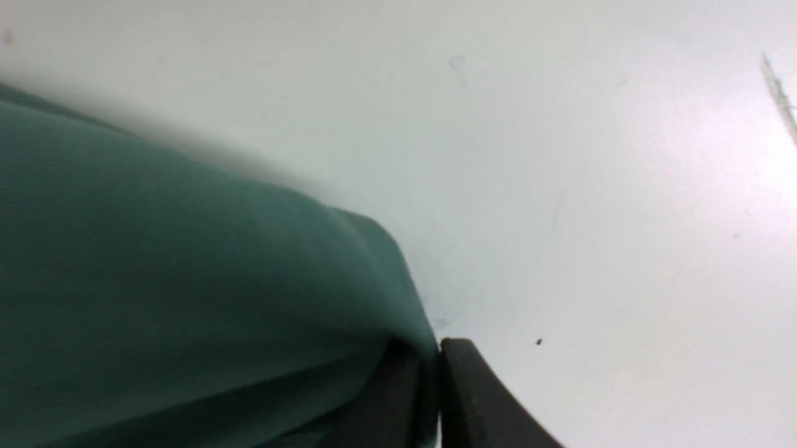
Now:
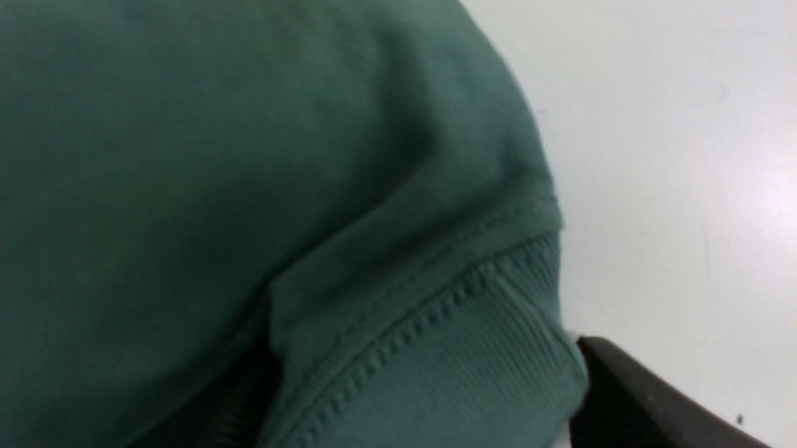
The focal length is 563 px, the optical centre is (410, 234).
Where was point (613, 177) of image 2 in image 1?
[492, 141]
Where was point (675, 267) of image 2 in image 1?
[521, 226]
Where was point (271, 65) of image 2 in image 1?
out of view
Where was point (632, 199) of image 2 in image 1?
[502, 163]
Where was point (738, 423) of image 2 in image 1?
[537, 344]
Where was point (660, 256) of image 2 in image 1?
[512, 215]
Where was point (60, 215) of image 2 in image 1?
out of view
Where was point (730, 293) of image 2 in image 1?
[557, 254]
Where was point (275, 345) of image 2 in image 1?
on the gripper
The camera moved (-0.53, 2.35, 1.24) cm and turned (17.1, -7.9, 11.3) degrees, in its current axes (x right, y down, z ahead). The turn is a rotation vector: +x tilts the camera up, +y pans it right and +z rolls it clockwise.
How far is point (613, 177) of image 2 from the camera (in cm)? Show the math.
Match in image 1: (492, 141)
Lens distortion: small
Without the rotation = (492, 141) rotated by (-17.1, 7.9, -11.3) degrees = (569, 287)
Parallax in y = 287 - 177 = 110 px
Pixels from centre = 287 - 234 = 53 px
Depth = (focal length * move down - pixels from centre * move ahead) / parallax = (563 * 2.35 - 53 * 1.24) / 110 = (1323.05 - 65.72) / 110 = 1257.33 / 110 = 11.4 cm
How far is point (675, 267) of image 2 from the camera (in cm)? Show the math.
Match in image 1: (521, 226)
Lens distortion: small
Without the rotation = (521, 226) rotated by (-17.1, 7.9, -11.3) degrees = (623, 369)
Parallax in y = 369 - 267 = 102 px
Pixels from centre = 369 - 234 = 135 px
Depth = (focal length * move down - pixels from centre * move ahead) / parallax = (563 * 2.35 - 135 * 1.24) / 102 = (1323.05 - 167.4) / 102 = 1155.65 / 102 = 11.3 cm
